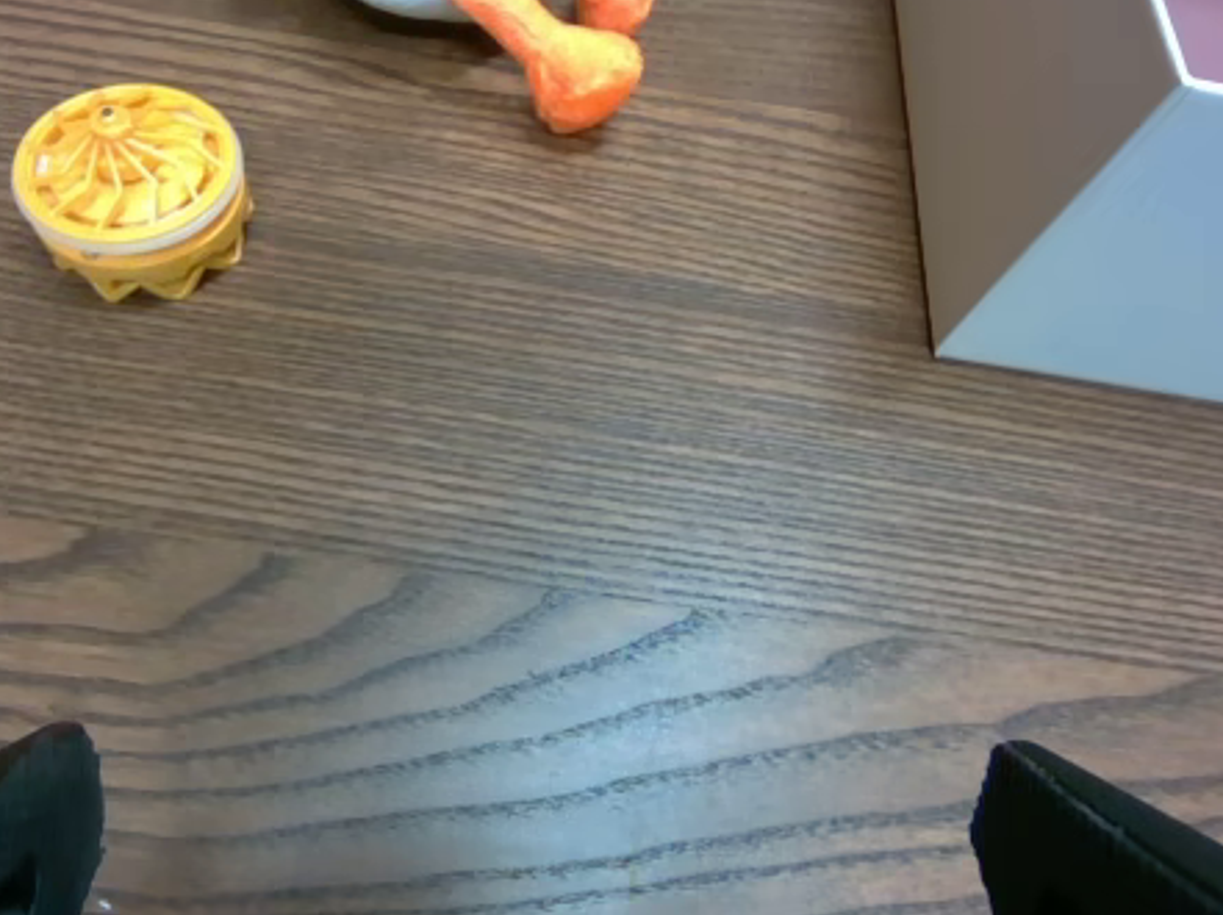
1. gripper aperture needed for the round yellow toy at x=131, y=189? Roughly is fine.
5 cm
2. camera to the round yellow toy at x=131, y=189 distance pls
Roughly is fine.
20 cm
